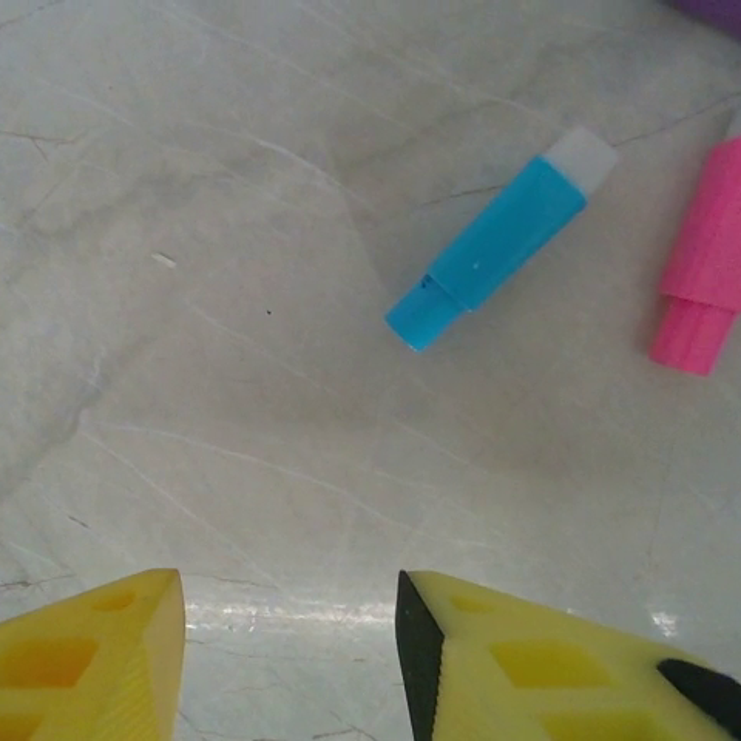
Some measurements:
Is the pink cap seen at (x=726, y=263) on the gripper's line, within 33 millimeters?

no

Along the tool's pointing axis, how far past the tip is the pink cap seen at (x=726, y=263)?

It's 0.8 inches.

